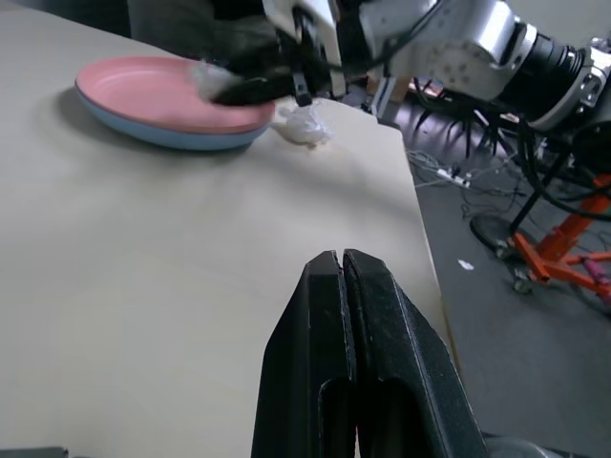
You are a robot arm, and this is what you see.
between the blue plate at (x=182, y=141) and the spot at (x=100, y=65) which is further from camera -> spot at (x=100, y=65)
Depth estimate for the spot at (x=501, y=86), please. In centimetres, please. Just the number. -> 29.6
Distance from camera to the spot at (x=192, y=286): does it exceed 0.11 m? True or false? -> true
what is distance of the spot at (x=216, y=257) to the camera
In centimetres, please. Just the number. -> 24.5
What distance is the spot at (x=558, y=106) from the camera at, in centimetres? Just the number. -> 29.7
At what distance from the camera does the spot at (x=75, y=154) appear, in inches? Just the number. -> 11.6
